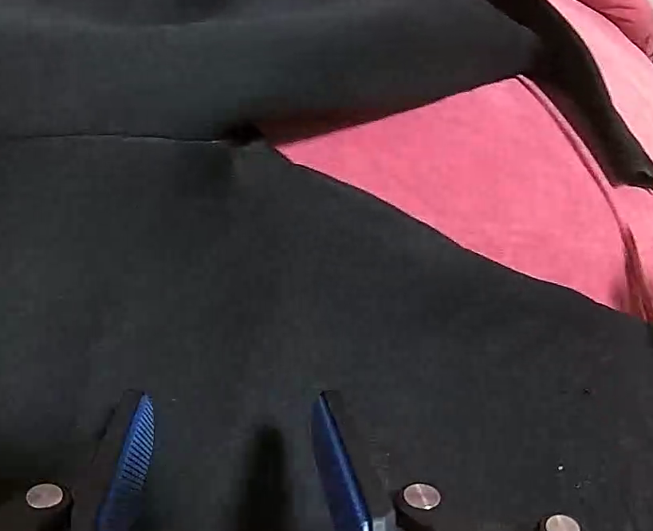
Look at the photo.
(1) How far back from the lens is the surface at x=413, y=94?
Solution: 0.288 m
(2) Find how much deeper the surface at x=259, y=224 is than the surface at x=45, y=210 in this image.
Solution: 0.037 m
(3) Where along the depth axis is the surface at x=278, y=332, counting from the camera?
Solution: 0.169 m
(4) Which is closer to the camera if you compare the surface at x=412, y=402 and the surface at x=611, y=225?
Solution: the surface at x=412, y=402
(5) In this photo, does the surface at x=13, y=227 lie less than 0.3 m from the point the shot was taken from? True or false?
Solution: true
